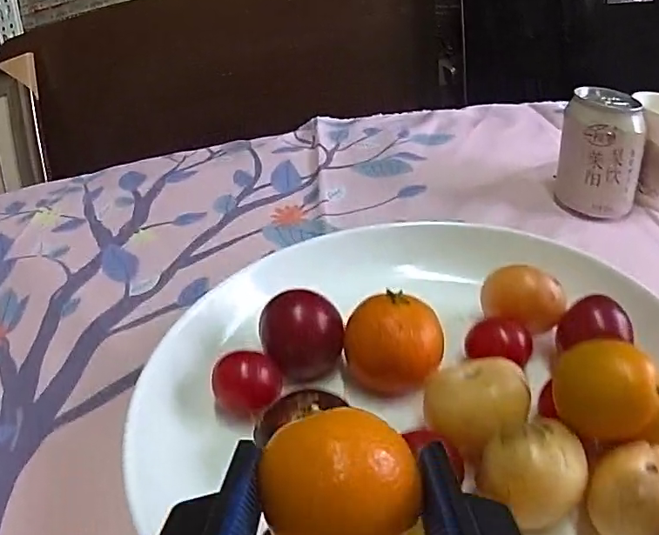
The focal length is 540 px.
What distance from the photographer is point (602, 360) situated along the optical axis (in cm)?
16.7

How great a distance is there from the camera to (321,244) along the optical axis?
0.982ft

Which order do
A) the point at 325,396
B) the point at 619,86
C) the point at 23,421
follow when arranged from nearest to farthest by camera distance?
the point at 325,396 < the point at 23,421 < the point at 619,86

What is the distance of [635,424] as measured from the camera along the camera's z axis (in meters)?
0.16

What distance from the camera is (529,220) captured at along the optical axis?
1.215 ft

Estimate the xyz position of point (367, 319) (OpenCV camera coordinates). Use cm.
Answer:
(1.6, 2.2, 22.8)

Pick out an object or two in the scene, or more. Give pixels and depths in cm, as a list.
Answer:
- white plate (191, 362): 23.8 cm
- pink drink can (600, 153): 34.4 cm

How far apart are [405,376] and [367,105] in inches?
37.00

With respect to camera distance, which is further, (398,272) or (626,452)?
(398,272)

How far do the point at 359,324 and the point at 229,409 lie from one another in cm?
6.7

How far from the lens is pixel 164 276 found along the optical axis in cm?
33.8

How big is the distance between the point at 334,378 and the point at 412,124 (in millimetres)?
349

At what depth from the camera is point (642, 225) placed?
360 mm

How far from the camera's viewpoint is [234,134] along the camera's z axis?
41.70 inches

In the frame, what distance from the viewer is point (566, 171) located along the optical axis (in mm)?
373

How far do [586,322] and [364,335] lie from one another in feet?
0.33

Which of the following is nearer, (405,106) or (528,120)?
(528,120)

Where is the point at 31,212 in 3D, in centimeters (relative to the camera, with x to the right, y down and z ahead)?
(-27.1, -5.6, 43.6)
